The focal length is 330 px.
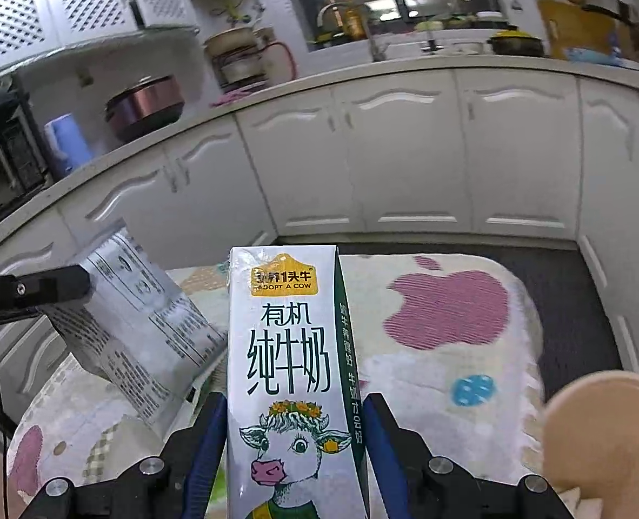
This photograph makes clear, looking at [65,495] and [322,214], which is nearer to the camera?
[65,495]

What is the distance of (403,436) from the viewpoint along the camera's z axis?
0.084 meters

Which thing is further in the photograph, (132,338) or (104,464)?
(104,464)

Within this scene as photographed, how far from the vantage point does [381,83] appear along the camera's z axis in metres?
1.091

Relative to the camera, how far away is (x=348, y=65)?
61.18 inches

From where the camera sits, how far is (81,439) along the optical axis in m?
0.247

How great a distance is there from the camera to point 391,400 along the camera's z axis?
0.228 metres

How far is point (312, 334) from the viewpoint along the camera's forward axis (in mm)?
120

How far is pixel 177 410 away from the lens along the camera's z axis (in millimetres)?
167

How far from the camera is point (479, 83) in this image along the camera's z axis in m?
0.953

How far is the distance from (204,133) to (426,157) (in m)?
0.851

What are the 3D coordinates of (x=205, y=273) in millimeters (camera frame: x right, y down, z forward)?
(-173, 18, 488)

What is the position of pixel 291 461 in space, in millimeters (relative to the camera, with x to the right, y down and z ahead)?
(-8, 64, 92)

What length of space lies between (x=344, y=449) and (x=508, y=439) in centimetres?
15.2

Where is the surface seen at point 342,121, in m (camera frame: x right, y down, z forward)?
(0.097, -0.544, 1.231)

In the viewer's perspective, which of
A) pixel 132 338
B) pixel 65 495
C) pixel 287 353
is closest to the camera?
pixel 65 495

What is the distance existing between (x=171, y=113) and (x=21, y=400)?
1.120m

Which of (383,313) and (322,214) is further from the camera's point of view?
(322,214)

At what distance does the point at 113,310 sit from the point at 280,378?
111mm

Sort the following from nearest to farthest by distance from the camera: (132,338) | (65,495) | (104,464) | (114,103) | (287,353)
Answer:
(65,495) → (287,353) → (132,338) → (104,464) → (114,103)

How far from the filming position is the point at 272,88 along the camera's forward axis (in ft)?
4.034

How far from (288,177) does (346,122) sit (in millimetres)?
377

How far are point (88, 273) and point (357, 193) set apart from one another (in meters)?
1.307
